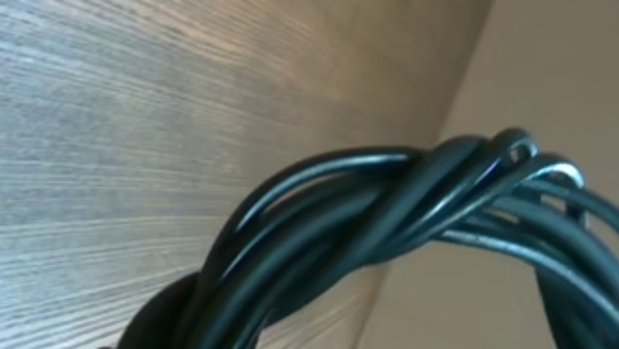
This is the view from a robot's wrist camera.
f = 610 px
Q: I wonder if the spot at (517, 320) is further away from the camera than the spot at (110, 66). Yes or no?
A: yes
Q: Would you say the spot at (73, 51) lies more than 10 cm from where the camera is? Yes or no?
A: yes
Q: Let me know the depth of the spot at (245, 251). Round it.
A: ~10 cm
